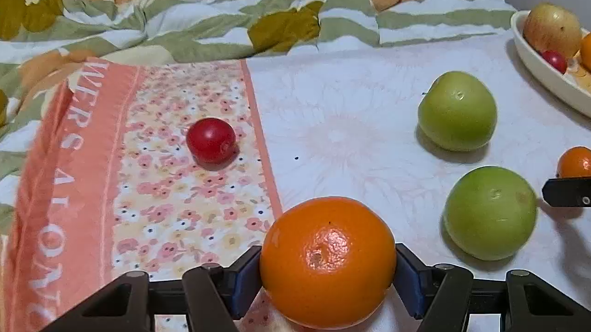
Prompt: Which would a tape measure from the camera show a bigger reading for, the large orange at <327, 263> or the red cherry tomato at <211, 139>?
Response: the red cherry tomato

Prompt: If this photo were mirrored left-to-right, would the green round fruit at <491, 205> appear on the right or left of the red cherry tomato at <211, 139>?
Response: left

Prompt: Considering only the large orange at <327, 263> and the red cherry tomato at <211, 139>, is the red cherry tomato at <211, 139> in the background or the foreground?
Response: the background

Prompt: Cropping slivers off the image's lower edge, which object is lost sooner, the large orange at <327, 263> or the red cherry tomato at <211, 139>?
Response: the large orange

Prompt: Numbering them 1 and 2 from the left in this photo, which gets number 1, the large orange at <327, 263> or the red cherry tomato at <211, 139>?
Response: the red cherry tomato

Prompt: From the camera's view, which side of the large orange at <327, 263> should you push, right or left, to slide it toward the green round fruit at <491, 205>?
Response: left

